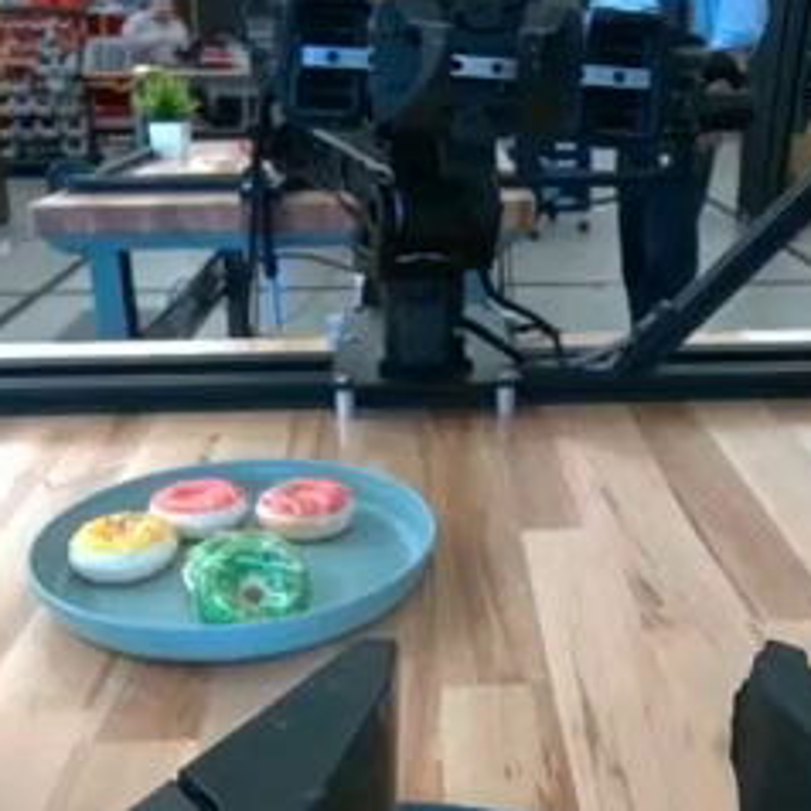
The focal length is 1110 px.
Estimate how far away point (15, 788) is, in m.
0.38
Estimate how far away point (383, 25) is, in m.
0.53
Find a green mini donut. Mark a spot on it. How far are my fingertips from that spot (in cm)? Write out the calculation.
Where the fingertips would meet: pixel (587, 704), depth ~ 11.0 cm
Green mini donut: pixel (247, 574), depth ~ 49.4 cm
Ahead = object depth - fingertip depth = 49.4 - 11.0 = 38.4 cm
Right of the fingertips ~ -11.7 cm
Down from the fingertips ~ 0.9 cm
Distance = sqrt(ahead**2 + right**2 + down**2) = sqrt(38.4**2 + (-11.7)**2 + 0.9**2) = 40.2 cm
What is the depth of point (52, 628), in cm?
48.2
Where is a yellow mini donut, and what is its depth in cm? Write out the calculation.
Location: (124, 546)
Edges: (69, 557), (180, 539)
Apparent size = sqrt((180 - 69)**2 + (557 - 539)**2) = 112 px
Real size ~ 5.1 cm
Distance from the camera = focal length * real size / apparent size = 1110 * 5.1 / 112 = 50.5 cm
